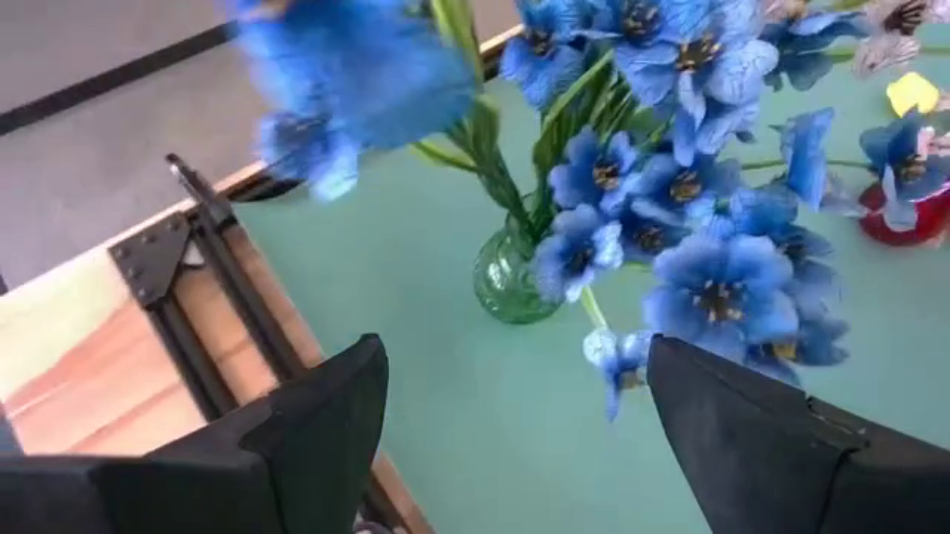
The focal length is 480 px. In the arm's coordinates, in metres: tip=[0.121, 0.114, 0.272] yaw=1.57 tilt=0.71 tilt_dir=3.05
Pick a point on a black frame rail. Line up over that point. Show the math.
Black frame rail: pixel (250, 300)
Going straight down, the gripper lands at: (466, 423)
Offset right in the image ≈ -0.175 m
Offset up in the image ≈ 0.095 m
Image right, in the arm's axes = (cos(yaw), sin(yaw)) = (cos(1.57), sin(1.57)) = (0.001, 1.000)
Image up, in the arm's axes = (-sin(yaw), cos(yaw)) = (-1.000, 0.001)
Move = offset right × image right + offset up × image up = -0.175 × (0.001, 1.000) + 0.095 × (-1.000, 0.001) = (-0.095, -0.175) m
Goal = tip + move = (0.121, 0.114) + (-0.095, -0.175) = (0.026, -0.061) m
Distance to move = √((-0.095)² + (-0.175)²) = 0.199 m
Lined up before moving (within 0.02 m)? 0.199 ≥ 0.02, so no
